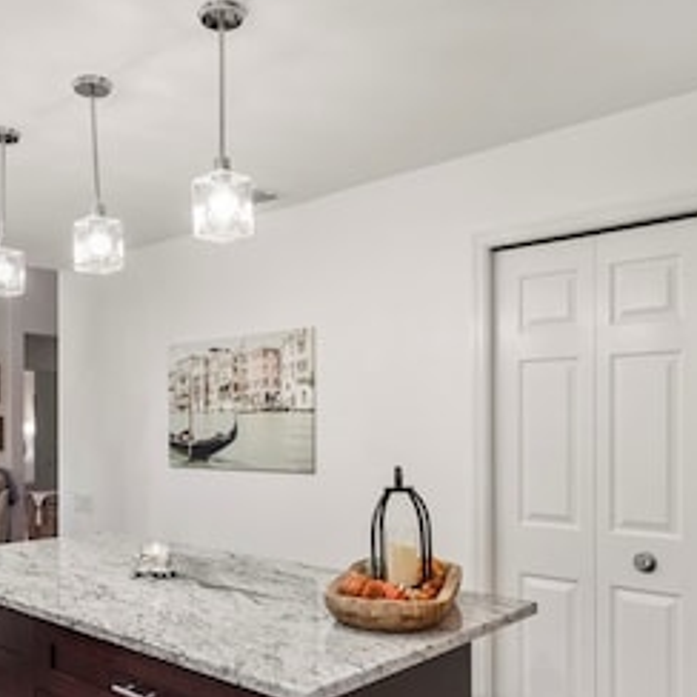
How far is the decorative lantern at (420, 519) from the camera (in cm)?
183.1
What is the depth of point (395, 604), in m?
1.706
